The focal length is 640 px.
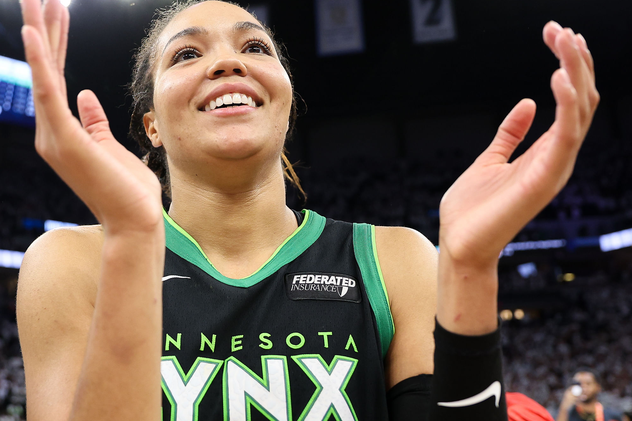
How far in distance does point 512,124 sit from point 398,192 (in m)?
22.7

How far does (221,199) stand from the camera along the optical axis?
1.48 m

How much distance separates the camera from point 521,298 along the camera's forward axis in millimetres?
22595

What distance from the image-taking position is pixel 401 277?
138 centimetres

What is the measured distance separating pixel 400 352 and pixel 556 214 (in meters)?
23.9

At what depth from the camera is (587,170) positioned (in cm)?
2373

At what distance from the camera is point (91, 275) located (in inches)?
49.2

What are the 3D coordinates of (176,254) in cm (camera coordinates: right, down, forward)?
(-30, 10, 138)

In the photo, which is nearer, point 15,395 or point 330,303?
point 330,303

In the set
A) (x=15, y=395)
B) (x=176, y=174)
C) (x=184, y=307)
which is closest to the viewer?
(x=184, y=307)

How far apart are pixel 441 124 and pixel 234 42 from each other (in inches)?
953

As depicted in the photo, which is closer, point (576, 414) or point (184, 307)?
point (184, 307)

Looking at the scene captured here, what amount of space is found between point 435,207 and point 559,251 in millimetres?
5025

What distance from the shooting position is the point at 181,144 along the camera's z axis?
141cm

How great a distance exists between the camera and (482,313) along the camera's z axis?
99 centimetres

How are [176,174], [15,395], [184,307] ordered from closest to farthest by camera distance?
[184,307], [176,174], [15,395]

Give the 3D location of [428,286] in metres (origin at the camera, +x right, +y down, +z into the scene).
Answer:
(0.24, 0.16, 1.36)

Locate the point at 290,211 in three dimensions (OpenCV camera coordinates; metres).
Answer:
(-0.06, 0.00, 1.60)

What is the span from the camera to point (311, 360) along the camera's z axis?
4.01ft

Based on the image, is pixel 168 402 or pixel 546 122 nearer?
pixel 168 402

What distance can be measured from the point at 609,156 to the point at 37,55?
2524 centimetres

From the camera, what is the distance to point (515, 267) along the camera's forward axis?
80.7 feet

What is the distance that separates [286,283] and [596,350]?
18.9 metres
